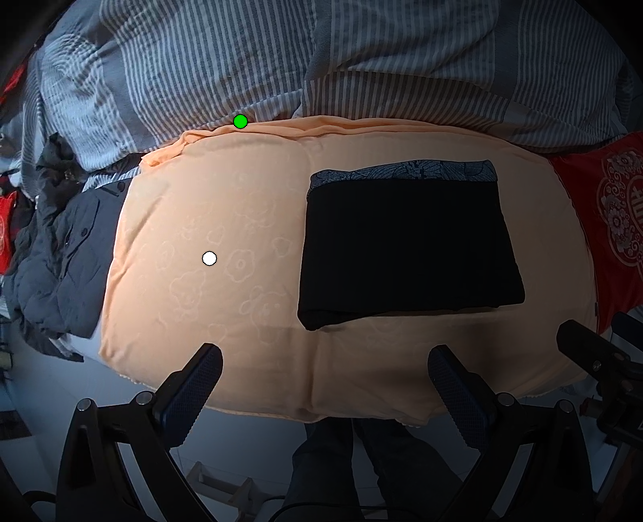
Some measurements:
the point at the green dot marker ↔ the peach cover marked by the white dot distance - 11 inches
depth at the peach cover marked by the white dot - 14 inches
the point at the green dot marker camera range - 16 inches
